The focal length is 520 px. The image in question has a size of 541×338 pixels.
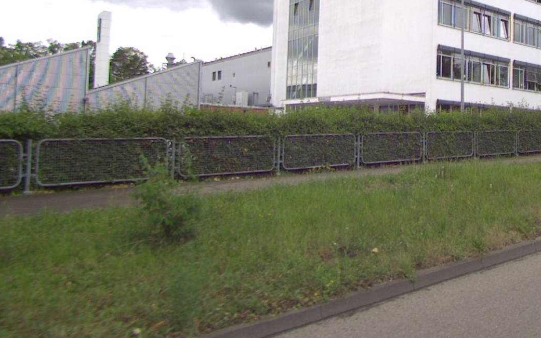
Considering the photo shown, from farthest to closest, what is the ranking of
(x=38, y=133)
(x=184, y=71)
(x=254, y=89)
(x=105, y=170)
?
(x=254, y=89) → (x=184, y=71) → (x=105, y=170) → (x=38, y=133)

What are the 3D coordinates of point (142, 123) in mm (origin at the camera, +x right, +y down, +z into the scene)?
(-2452, -879, 10557)

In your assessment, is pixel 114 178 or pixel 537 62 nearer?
pixel 114 178

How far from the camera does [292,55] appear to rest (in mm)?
49795

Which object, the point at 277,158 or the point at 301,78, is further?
the point at 301,78

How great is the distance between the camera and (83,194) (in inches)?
357

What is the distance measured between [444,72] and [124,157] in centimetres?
3442

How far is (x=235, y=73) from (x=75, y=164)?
2050 inches

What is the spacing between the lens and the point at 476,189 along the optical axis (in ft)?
23.8

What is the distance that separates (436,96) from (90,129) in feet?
92.6

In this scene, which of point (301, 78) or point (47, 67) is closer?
point (47, 67)

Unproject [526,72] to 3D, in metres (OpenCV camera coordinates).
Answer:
(20.95, -7.45, 39.17)

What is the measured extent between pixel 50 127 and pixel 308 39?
39738 millimetres

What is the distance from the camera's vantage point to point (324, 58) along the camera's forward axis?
147 ft

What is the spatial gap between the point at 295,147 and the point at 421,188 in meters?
5.65

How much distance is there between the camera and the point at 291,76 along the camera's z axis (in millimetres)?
49982

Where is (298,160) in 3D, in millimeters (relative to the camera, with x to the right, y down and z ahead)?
(689, -194, 12598)

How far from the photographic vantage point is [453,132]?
15.3 metres

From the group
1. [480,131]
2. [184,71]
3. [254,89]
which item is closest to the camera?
[480,131]

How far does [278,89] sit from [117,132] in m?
42.5

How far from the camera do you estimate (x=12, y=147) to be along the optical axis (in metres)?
9.51

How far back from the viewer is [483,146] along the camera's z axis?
646 inches

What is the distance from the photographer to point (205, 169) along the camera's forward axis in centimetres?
1132
